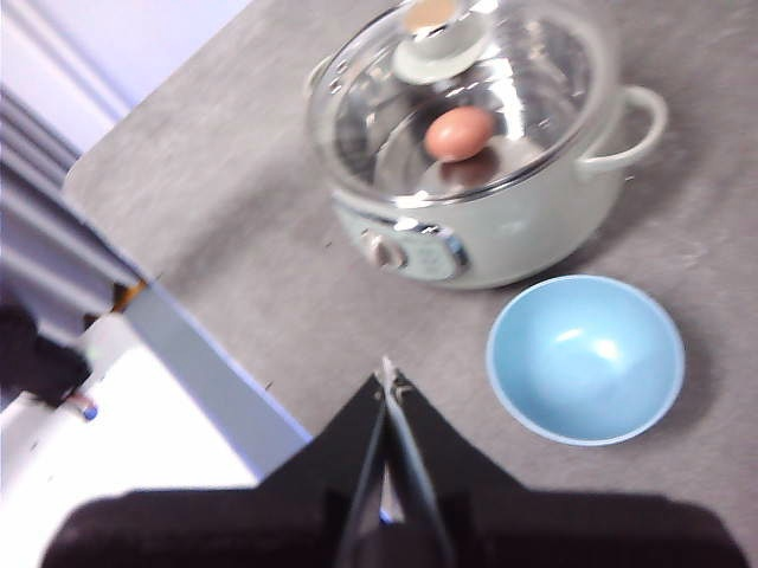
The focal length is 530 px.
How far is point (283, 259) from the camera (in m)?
0.562
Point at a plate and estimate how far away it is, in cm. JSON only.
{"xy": [586, 359], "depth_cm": 39.1}
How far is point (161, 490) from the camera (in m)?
0.058
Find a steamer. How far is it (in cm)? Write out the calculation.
Pixel: (498, 226)
Opposite edges: (341, 222), (619, 41)
Apparent size = sqrt((619 - 341)^2 + (222 - 41)^2) = 332 px
True size ≈ 23.4 cm
Distance from the camera = focal length * true size / apparent size = 530 * 23.4 / 332 = 37.4 cm
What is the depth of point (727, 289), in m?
0.396
